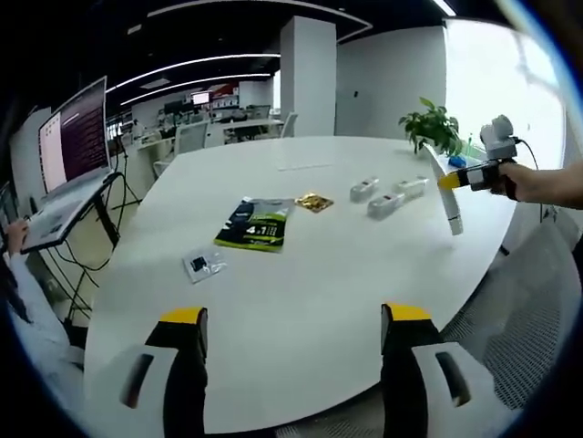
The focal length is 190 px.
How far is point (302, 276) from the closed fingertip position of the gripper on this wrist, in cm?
13.1

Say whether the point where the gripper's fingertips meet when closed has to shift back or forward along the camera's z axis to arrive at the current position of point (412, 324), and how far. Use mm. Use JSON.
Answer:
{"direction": "back", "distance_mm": 53}

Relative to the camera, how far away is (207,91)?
3999mm

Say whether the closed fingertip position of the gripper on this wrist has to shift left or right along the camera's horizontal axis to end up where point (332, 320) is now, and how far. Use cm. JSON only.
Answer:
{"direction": "right", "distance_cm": 4.5}

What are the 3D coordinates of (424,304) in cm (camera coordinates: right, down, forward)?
(17.2, 11.3, 19.6)

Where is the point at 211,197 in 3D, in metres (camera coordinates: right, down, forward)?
(-0.210, -0.054, 0.453)

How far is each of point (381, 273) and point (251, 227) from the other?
0.229 metres

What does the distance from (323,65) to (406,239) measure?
3.210m

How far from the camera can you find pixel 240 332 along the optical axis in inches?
7.09

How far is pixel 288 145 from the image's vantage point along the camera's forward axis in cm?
93.0

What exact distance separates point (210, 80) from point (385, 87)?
483.1 centimetres

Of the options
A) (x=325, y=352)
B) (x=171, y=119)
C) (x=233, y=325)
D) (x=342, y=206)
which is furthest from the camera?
(x=171, y=119)

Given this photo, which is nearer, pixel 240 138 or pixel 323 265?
pixel 323 265

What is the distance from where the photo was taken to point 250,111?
308.6 centimetres

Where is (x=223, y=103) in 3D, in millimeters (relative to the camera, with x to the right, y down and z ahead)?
(-2123, -3429, 4718)

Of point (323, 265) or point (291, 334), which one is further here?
point (323, 265)

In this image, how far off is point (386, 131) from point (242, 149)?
8.840 feet

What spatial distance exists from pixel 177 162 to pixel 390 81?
3.160 m

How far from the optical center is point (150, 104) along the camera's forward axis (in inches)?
150.05

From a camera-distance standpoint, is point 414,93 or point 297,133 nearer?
point 414,93

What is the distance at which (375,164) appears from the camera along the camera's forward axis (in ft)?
2.268

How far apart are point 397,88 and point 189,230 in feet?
10.664

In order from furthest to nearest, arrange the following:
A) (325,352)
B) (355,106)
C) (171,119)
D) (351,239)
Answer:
(171,119) > (355,106) > (351,239) > (325,352)

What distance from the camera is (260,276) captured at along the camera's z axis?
0.250 meters

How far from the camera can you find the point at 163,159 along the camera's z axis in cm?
218.3

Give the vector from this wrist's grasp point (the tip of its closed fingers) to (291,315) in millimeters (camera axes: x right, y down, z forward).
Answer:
(-1, 59, 77)

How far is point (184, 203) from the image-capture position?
16.80 inches
